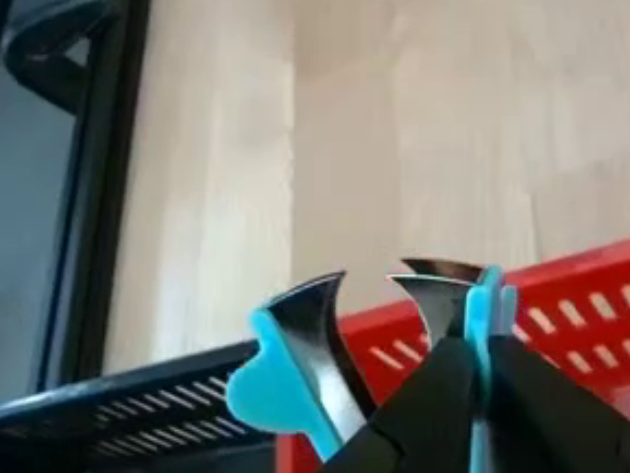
Operator: please estimate depth for point (112, 304)
Give it in centimetres. Number only.
Robot: 31.5
Operator: Which one is closer to the lens, the black basket at (97, 439) or point (116, 352), in this image?
Robot: black basket at (97, 439)
Operator: Tell me the distance from the viewpoint to point (11, 330). Give it in centimetres. Number only.
Robot: 194.3
